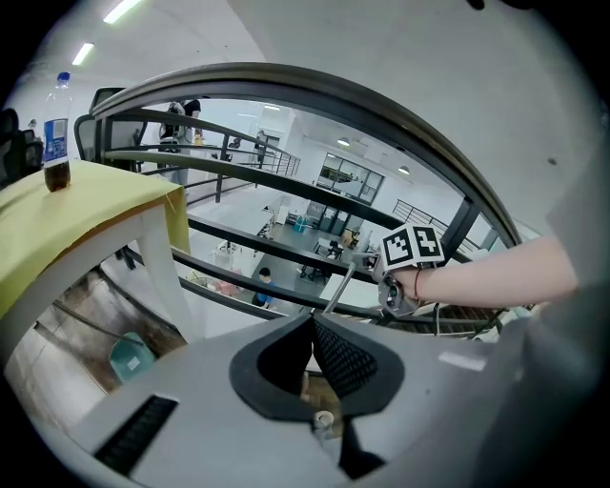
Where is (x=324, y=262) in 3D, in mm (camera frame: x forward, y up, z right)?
(382, -49, 45)

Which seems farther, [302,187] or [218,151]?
[218,151]

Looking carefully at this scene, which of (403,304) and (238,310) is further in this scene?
(238,310)

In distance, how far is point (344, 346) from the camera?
70mm

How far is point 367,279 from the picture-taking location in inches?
15.67

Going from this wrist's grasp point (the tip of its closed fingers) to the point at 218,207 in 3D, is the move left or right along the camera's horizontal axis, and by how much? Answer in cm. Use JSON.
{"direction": "left", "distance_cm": 111.5}

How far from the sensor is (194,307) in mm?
515

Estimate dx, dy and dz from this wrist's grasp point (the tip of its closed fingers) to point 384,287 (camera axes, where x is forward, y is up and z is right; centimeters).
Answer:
(15.1, -3.3, 14.5)

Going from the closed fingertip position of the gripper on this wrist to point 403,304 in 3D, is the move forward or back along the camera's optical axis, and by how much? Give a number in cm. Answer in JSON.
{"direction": "forward", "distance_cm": 13.4}

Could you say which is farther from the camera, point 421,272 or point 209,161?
point 209,161

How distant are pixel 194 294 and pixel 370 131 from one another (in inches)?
33.81

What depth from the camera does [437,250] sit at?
7.56 inches

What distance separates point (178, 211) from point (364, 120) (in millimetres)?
383

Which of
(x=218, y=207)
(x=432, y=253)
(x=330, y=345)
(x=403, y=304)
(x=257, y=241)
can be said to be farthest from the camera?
(x=218, y=207)

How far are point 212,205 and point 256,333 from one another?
1.98 metres

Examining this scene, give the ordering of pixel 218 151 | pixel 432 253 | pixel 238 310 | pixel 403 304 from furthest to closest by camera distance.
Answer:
pixel 218 151 → pixel 238 310 → pixel 403 304 → pixel 432 253

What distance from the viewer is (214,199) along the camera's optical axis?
1.64 meters

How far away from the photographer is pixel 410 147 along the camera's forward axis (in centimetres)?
22.3

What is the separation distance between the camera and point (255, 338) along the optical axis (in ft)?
0.23

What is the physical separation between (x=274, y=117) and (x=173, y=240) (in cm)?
502.5

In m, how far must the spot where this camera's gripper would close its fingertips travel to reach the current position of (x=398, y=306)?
0.23

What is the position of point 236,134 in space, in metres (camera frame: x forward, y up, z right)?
(1.291, 1.228, -0.791)

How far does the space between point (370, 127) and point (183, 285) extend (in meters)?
0.86

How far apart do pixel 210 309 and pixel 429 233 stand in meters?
0.79

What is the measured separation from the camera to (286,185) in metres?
0.29

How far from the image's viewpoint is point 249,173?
0.28 metres

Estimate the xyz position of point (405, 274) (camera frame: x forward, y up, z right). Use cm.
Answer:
(22.6, -5.3, 17.5)
